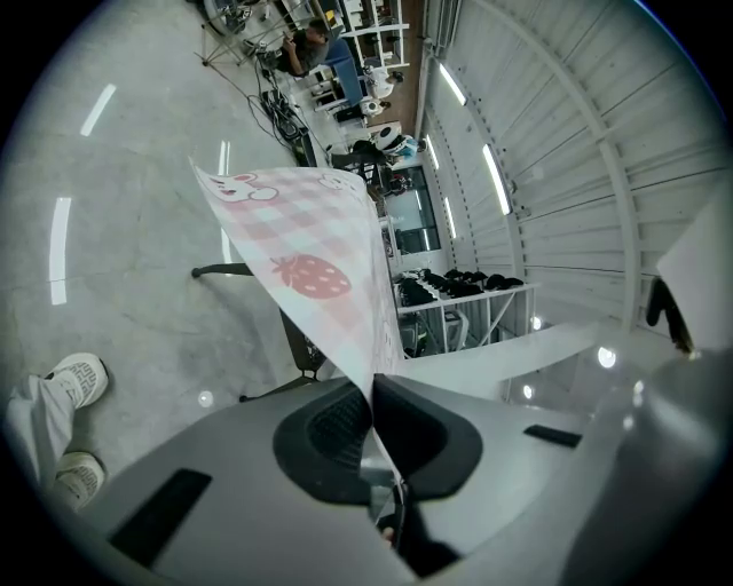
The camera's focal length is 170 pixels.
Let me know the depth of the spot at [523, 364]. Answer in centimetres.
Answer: around 115.2 cm
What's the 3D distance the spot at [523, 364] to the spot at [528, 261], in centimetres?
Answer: around 232.6 cm
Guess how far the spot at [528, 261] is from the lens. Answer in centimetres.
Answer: around 245.4 cm
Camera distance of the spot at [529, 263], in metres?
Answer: around 2.433 m
